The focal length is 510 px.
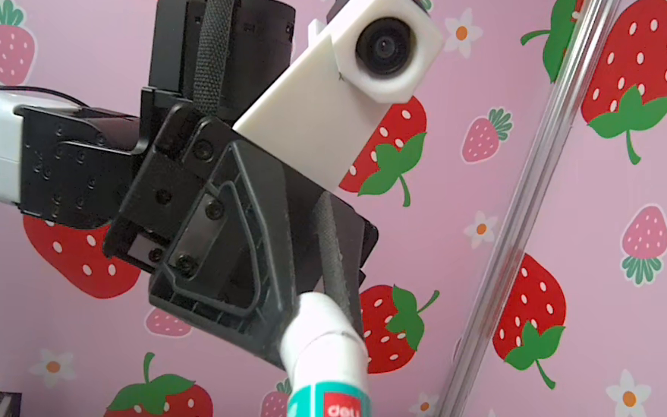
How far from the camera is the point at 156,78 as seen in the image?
282 mm

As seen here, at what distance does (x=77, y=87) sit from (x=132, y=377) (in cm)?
41.3

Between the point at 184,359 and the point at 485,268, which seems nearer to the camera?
the point at 184,359

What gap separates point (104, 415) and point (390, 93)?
77.6 centimetres

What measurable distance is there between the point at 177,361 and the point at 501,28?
69.9 centimetres

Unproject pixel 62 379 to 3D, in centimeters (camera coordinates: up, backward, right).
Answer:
(-24.4, -75.7, -41.4)

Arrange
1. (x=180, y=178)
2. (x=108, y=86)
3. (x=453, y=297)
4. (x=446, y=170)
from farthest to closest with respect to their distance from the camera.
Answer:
1. (x=453, y=297)
2. (x=446, y=170)
3. (x=108, y=86)
4. (x=180, y=178)

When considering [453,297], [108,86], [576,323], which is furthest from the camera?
[453,297]

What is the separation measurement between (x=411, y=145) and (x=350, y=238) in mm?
627

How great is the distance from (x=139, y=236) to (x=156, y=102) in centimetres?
7.4

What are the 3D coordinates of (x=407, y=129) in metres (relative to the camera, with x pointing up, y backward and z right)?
(0.111, -0.803, 0.114)

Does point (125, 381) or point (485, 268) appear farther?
point (485, 268)

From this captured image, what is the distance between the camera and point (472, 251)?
35.40 inches

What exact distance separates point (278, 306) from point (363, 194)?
663 mm

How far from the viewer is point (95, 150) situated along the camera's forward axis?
0.909 feet

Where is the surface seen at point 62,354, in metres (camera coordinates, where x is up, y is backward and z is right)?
(-0.205, -0.747, -0.407)

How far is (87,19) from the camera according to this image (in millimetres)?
644

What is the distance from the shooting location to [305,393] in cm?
10.9

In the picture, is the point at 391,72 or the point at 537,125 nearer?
the point at 391,72

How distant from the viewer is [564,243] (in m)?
0.813

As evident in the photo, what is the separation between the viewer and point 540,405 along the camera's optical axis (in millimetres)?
788

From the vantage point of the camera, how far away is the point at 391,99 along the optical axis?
0.227 m

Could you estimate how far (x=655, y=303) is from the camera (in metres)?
0.655
